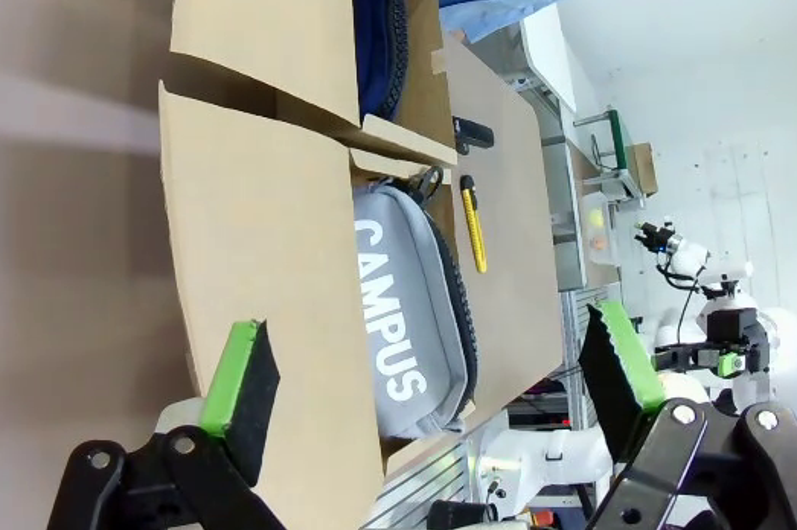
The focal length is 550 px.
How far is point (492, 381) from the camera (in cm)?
78.5
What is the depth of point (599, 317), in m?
0.130
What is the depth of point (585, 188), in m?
2.279
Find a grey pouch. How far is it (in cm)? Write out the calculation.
Pixel: (403, 316)
Opposite edges: (400, 188), (433, 433)
Size in the image = √((433 - 400)² + (433 - 188)²) = 247 px
Real size ≈ 18.6 cm
Depth = focal length · real size / size in the image = 550 · 18.6 / 247 = 41.4 cm
